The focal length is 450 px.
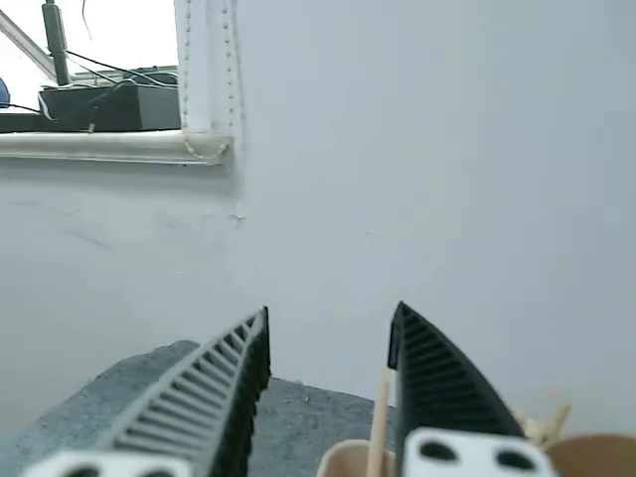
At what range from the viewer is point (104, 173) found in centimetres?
52.8

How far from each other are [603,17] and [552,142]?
3.55 inches

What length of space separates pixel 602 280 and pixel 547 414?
13.7 cm

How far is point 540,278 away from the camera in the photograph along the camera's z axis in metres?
0.376

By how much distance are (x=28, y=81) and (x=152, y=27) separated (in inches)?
10.24

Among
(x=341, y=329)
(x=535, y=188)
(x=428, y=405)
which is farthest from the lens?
(x=341, y=329)

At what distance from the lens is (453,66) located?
1.172 ft

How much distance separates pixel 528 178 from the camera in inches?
14.12

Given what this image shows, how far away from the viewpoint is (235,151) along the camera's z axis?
0.453 meters

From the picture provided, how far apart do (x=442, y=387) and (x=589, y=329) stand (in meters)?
0.350

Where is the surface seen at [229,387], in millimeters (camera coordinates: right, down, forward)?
(-18, 30, 92)

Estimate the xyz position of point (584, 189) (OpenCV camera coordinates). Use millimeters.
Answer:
(206, -40, 345)

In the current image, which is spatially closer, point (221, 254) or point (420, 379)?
point (420, 379)

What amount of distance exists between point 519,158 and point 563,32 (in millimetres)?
93

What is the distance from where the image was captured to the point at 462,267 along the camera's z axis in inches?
15.68

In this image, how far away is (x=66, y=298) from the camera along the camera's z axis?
0.622 meters

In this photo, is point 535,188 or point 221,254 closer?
point 535,188

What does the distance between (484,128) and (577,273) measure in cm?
13.9

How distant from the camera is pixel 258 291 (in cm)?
49.2

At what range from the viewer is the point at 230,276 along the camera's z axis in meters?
0.502

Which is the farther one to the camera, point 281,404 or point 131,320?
point 131,320

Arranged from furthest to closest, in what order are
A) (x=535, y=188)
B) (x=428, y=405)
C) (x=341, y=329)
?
(x=341, y=329)
(x=535, y=188)
(x=428, y=405)

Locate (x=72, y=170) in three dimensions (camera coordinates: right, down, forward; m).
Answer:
(-0.297, -0.087, 0.547)
